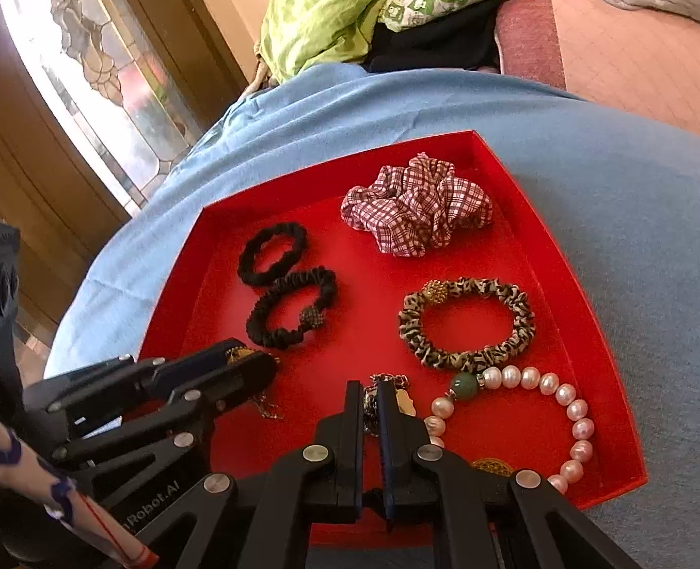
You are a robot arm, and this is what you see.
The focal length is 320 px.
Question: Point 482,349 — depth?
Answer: 12.9cm or so.

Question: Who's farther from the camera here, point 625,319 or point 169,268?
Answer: That would be point 169,268.

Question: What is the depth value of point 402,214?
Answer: It's about 17.2cm away.

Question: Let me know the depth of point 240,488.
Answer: Depth: 6.3cm.

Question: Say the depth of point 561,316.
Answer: Its depth is about 12.1cm.

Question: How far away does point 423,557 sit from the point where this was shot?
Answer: It's roughly 8.5cm from the lens.

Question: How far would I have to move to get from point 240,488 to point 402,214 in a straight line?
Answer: It's about 15.2cm.

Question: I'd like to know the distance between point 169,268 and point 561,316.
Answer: About 32.5cm.

